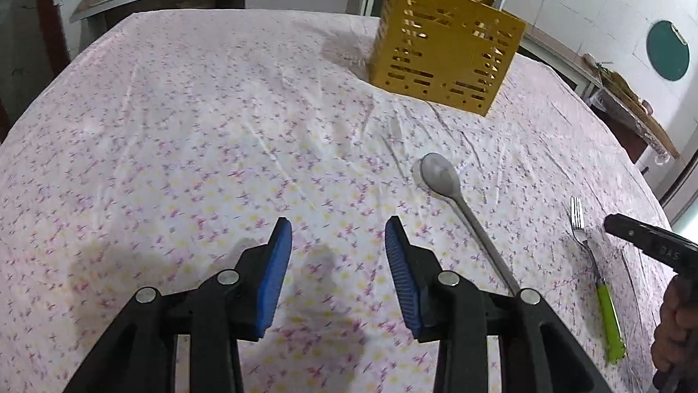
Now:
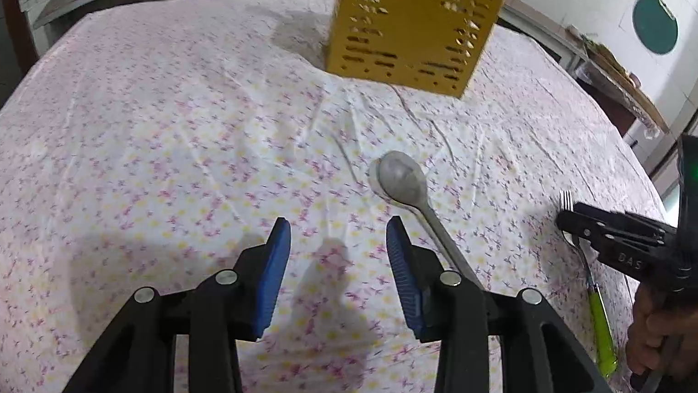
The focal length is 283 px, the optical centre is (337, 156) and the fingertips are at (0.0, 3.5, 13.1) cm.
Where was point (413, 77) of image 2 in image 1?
[446, 95]
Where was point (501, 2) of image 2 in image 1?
[522, 32]
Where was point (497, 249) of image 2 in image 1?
[517, 238]
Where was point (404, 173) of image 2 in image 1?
[440, 172]
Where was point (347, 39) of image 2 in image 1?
[392, 58]
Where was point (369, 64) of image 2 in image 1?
[408, 81]
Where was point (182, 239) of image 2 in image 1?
[253, 212]
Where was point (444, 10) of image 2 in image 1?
[474, 37]
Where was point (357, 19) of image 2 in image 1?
[400, 42]
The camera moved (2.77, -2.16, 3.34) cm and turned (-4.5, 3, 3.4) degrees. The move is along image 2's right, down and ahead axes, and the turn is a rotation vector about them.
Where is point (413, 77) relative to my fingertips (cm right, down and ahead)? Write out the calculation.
In image 1: (446, 95)
Lens distortion: too large to triangulate
Depth by eye ~ 27.1 cm
Right of the camera ~ 7.7 cm
Down from the camera ~ -7.9 cm
Offset = (right, down, depth) - fingertips = (7.7, -7.9, 27.1) - (0.0, 3.5, 13.1) = (7.7, -11.4, 14.0) cm
Would the fingertips close on that exact spot? no
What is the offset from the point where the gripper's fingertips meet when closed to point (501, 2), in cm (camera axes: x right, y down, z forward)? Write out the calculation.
In image 1: (522, 32)
Lens distortion: too large to triangulate
Depth by eye ~ 20.4 cm
Right of the camera ~ 15.5 cm
Down from the camera ~ -14.5 cm
Offset = (right, down, depth) - fingertips = (15.5, -14.5, 20.4) - (0.0, 3.5, 13.1) = (15.5, -18.0, 7.3) cm
Would the fingertips close on that exact spot? no
